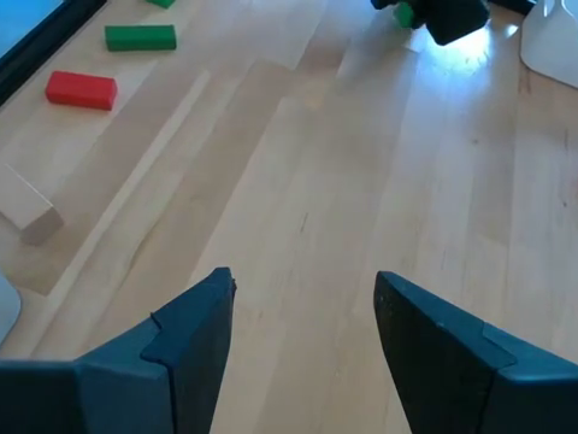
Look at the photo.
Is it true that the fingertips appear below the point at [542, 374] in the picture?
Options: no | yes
no
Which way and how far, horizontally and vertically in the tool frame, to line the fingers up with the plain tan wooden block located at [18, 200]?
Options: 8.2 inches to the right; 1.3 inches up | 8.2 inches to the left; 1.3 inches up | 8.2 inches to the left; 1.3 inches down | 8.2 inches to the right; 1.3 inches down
8.2 inches to the left; 1.3 inches down
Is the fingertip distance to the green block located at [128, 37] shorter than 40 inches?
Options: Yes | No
Yes
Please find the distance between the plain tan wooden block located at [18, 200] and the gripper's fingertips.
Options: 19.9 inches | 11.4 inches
11.4 inches
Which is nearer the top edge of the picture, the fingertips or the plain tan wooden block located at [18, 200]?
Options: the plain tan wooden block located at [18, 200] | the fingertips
the plain tan wooden block located at [18, 200]
